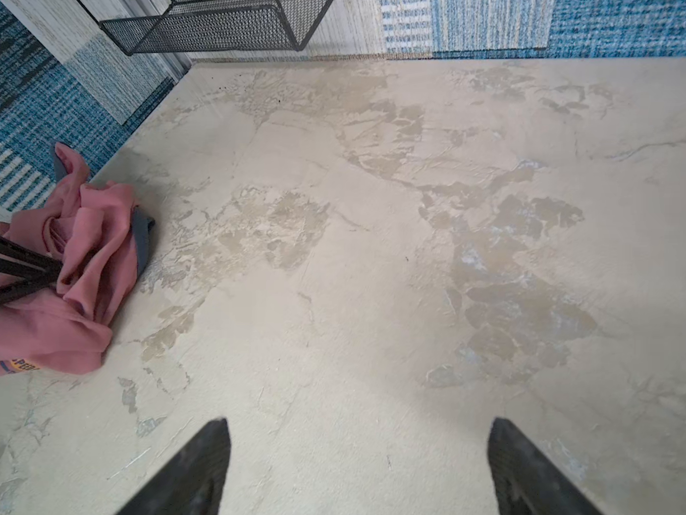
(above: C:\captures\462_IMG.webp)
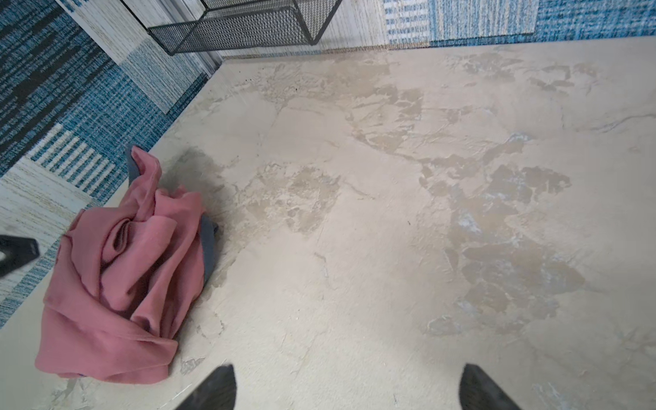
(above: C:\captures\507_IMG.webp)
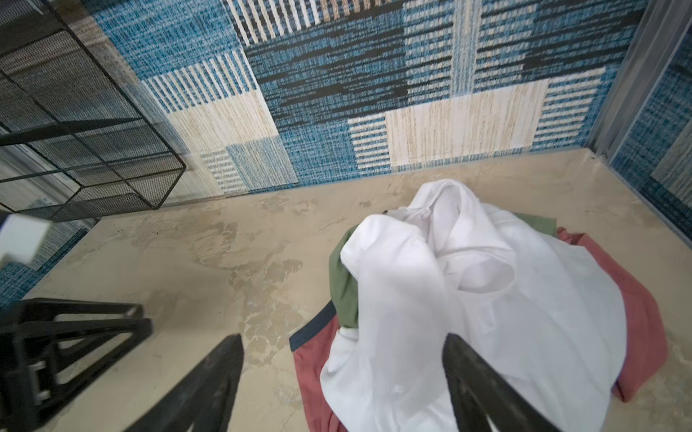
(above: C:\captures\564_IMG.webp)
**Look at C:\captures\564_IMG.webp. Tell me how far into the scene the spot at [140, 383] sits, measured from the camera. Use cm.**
Around 32.2 cm.

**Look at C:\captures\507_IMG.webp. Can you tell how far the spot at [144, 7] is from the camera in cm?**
The camera is 60.7 cm from the spot at [144, 7].

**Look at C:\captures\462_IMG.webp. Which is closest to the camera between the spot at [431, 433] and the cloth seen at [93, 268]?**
The spot at [431, 433].

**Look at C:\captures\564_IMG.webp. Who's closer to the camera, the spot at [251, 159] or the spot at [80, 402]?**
The spot at [80, 402], I think.

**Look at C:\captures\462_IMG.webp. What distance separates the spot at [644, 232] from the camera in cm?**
About 22.9 cm.

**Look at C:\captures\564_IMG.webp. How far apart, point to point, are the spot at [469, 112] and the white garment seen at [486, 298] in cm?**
Roughly 34.2 cm in a straight line.

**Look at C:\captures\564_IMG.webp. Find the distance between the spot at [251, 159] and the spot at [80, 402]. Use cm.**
Around 43.3 cm.

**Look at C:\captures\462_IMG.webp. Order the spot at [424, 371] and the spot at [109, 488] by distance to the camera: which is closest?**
The spot at [424, 371] is in front.

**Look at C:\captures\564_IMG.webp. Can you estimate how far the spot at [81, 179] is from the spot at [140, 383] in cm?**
Roughly 54.7 cm.

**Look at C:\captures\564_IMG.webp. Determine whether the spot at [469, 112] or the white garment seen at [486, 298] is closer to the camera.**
Going with the white garment seen at [486, 298].

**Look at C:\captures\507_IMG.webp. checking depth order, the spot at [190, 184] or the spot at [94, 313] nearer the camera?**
the spot at [94, 313]

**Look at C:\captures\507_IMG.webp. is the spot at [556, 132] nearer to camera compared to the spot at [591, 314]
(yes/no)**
No

